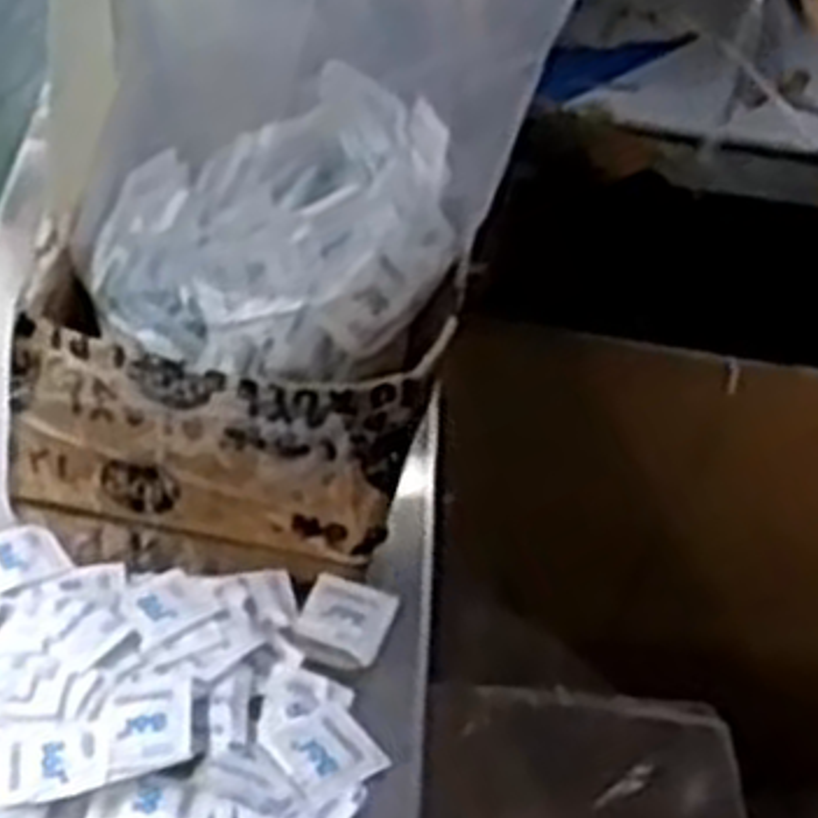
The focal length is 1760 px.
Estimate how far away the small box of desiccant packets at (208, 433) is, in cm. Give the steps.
Edge pixels: (9, 398), (435, 398)
Actual size ≈ 18.6 cm
Size in the image = 435 − 9 = 426 px
Depth = focal length × actual size / size in the image = 1760 × 18.6 / 426 = 76.8 cm
